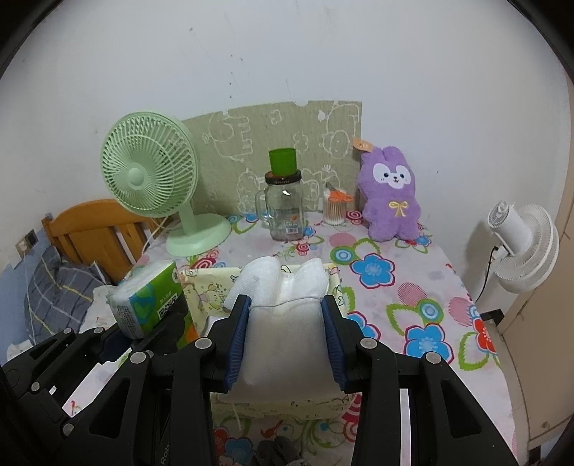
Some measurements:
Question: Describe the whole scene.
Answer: A table with a colourful floral covering stands against a pale wall, with a fan, a clear jar with a green top and a purple plush toy towards the back. Black gripper fingers in the foreground are around a white, wrinkled bag, in front of an open beige box. A wooden chair back is on the left and a white fan-like object is on the right.

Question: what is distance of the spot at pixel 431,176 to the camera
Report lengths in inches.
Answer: 19.0

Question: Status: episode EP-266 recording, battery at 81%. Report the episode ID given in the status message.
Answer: The episode ID is EP-266.

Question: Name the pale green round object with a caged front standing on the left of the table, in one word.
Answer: Fan

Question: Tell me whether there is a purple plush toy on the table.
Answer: Yes, there is.

